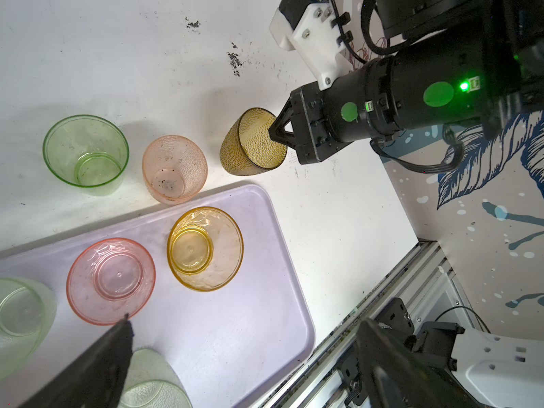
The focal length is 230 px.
How much does the wrist need to advance for the fingertips to be even with the tray at (236, 346) in cm?

14.1cm

Relative to the gripper, how far over to the left or right is the tray at (236, 346) in cm?

0.8cm to the left

If I want the jaws centered on the tray at (236, 346) vertically in the wrist view, how far up or down do I go in cm?

23.1cm down

